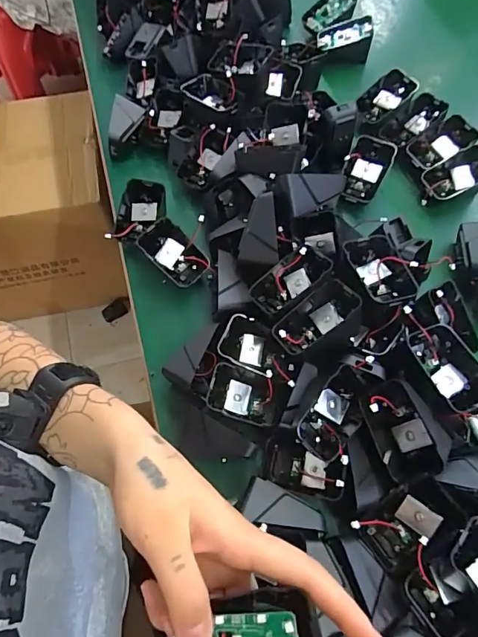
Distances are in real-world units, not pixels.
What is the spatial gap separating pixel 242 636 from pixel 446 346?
25.5 cm

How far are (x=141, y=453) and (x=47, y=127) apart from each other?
104.6cm

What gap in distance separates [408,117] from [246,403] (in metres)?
0.406

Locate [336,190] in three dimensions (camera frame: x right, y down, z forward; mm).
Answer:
(90, -117, 414)

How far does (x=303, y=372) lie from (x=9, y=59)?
56.70 inches

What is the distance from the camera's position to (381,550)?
31.3 cm

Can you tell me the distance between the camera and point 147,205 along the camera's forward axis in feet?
1.553

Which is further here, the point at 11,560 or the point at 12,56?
the point at 12,56

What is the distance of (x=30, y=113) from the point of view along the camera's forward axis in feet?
3.455

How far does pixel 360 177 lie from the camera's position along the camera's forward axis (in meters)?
0.488

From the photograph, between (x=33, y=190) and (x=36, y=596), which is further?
(x=33, y=190)

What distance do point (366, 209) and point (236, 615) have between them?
1.300ft

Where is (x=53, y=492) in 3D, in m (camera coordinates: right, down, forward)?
(-0.127, 0.120, 0.284)

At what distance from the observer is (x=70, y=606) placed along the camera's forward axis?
291mm

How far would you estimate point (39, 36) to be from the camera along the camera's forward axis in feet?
5.405

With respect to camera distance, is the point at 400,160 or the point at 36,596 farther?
the point at 400,160

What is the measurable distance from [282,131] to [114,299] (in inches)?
34.17

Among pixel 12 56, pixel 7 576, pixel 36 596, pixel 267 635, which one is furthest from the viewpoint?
pixel 12 56

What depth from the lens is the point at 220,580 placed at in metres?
0.224

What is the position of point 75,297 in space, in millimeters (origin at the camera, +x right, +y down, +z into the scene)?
(-454, -53, 1191)

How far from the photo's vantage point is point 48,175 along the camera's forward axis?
1045 millimetres

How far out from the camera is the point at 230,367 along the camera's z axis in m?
0.371

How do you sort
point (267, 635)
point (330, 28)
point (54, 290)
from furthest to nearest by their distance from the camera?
point (54, 290) > point (330, 28) > point (267, 635)
